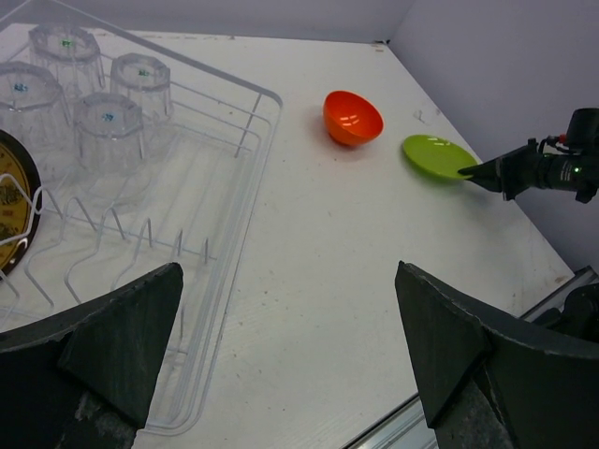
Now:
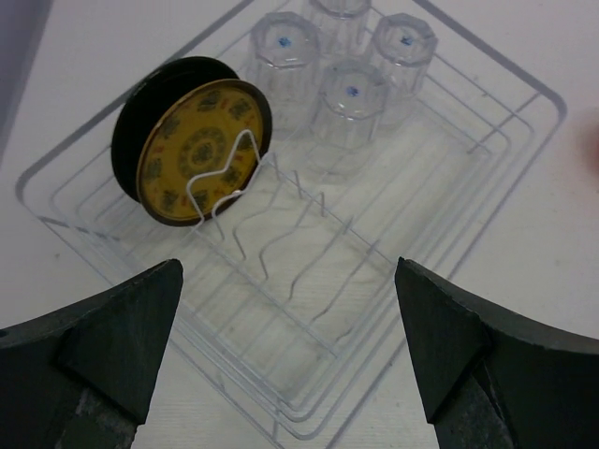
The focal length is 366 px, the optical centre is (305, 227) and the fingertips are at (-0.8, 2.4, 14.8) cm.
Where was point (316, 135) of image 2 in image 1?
[90, 168]
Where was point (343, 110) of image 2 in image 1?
[105, 132]
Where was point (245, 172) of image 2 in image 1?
[22, 226]
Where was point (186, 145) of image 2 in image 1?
out of view
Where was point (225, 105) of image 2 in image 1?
out of view
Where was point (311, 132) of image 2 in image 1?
[83, 167]
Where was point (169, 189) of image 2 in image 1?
out of view
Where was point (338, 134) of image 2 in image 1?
[109, 157]
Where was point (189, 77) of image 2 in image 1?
out of view
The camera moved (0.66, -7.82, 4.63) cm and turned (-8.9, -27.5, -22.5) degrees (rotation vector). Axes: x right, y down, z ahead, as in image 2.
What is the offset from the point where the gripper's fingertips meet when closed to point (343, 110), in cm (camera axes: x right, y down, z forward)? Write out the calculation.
Same point in image 1: (105, 132)
Lens distortion: small
Corrected for the turn = (105, 132) rotated by (8.9, 27.5, 22.5) degrees = (346, 48)
Shift in y = 48 - 110 = -62 px
Pixels from centre = 48 - 227 = -179 px
Depth = (focal length · move down - pixels from centre · move ahead) / shift = (366 · (-7.82) - (-179) · 4.63) / (-62) = (-2862.12 - (-828.77)) / (-62) = -2033.35 / (-62) = 32.8 cm
Right of the camera = (x - centre x) · depth / focal length = (343 - 305) · 32.8 / 366 = 3.4 cm
Down from the camera = (y - centre y) · depth / focal length = (110 - 227) · 32.8 / 366 = -10.5 cm
From the fingertips = (right, down, depth) - fingertips = (3.4, -10.5, 32.8) - (-0.8, 2.4, 14.8) = (4.2, -12.9, 18.0) cm
Between the fingers? no
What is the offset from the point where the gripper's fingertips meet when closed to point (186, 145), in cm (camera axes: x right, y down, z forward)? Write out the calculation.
Same point in image 1: out of view, so can't triangulate
Depth ≈ 31.3 cm
Right of the camera = (x - centre x) · depth / focal length = (186 - 305) · 31.3 / 366 = -10.2 cm
Down from the camera = (y - centre y) · depth / focal length = (145 - 227) · 31.3 / 366 = -7.0 cm
From the fingertips = (right, down, depth) - fingertips = (-10.2, -7.0, 31.3) - (-0.8, 2.4, 14.8) = (-9.4, -9.4, 16.5) cm
Between the fingers? no
